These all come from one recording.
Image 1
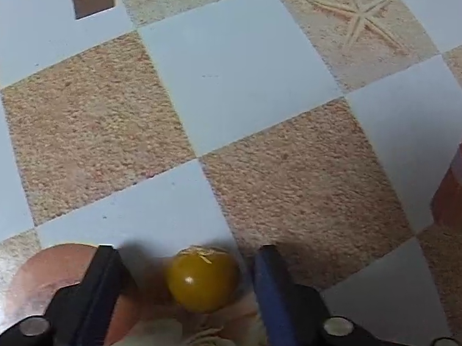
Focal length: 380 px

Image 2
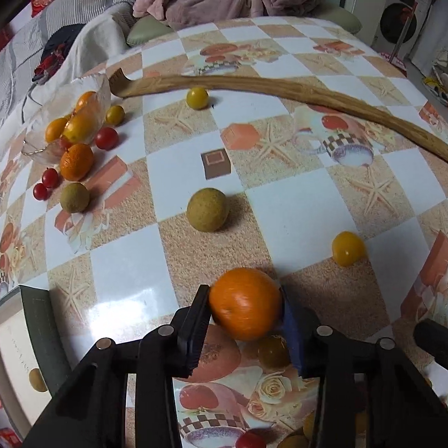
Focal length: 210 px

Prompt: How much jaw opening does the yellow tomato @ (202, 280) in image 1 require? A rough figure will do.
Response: 2 cm

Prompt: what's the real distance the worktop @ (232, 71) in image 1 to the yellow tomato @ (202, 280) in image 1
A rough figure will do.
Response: 8 cm

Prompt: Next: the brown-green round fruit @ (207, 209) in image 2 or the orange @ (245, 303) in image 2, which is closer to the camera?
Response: the orange

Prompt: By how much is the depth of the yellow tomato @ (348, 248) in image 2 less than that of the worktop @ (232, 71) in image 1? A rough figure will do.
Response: 3 cm

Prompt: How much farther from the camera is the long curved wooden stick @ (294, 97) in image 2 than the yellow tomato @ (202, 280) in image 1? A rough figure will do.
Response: 6 cm

